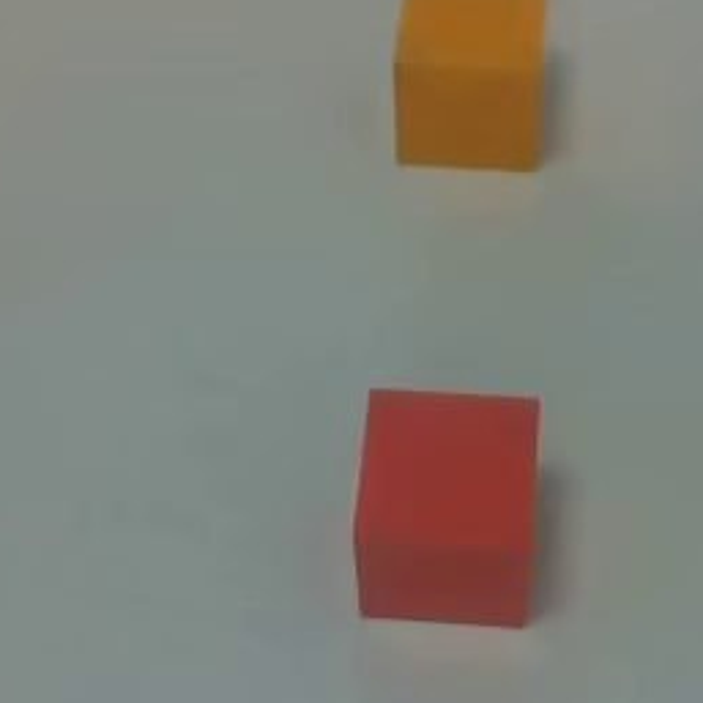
<question>Using the red cube at (447, 477) as the anchor, which vertical direction in the image is the orange block at (471, 53)? Answer up or down.</question>
<answer>Up</answer>
<question>Check this for me: is the red cube at (447, 477) narrower than 7cm? Yes or no?</question>
<answer>Yes</answer>
<question>Would moving the orange block at (471, 53) left or right bring it to the horizontal centre of the image?</question>
<answer>Left</answer>
